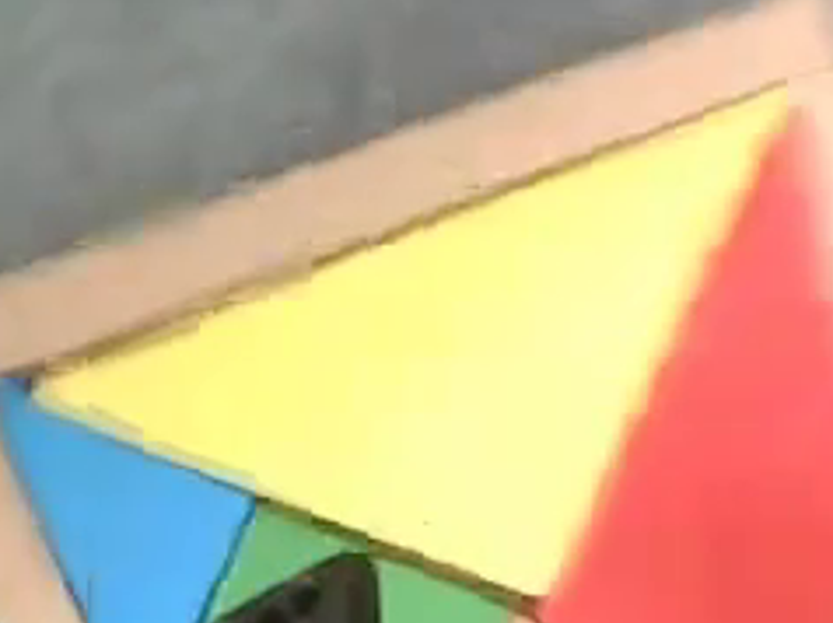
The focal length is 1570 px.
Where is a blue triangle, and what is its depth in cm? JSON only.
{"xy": [141, 530], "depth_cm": 18.9}
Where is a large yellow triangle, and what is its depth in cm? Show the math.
Location: (435, 393)
Opposite edges: (406, 231), (546, 586)
Apparent size = √((546 - 406)² + (586 - 231)²) = 382 px
True size ≈ 4.9 cm
Depth = focal length × true size / apparent size = 1570 × 4.9 / 382 = 20.1 cm
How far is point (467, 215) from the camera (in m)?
0.188
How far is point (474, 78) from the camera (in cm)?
19.4
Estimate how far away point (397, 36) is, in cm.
19.2
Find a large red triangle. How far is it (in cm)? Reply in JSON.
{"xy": [740, 547], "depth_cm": 20.2}
